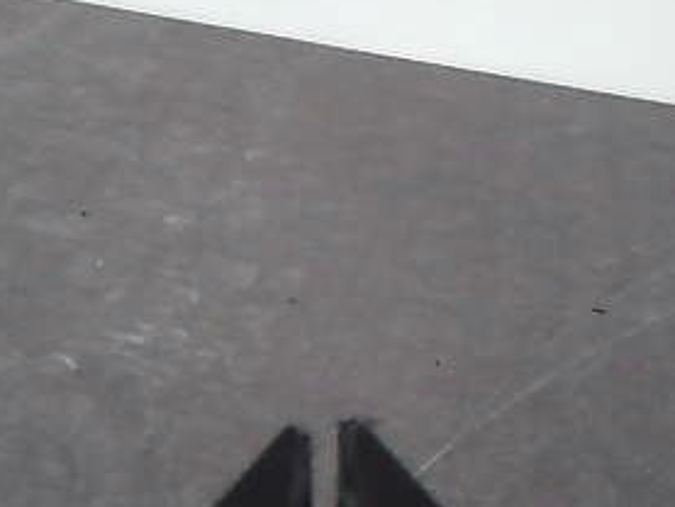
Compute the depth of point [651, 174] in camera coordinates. Roughly 61.5 centimetres
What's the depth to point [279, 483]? Roughly 10.9 centimetres
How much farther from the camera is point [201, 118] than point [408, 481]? Roughly 48.3 centimetres
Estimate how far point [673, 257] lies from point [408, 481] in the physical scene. Roughly 44.2 centimetres
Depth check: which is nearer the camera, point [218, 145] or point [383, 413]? Point [383, 413]
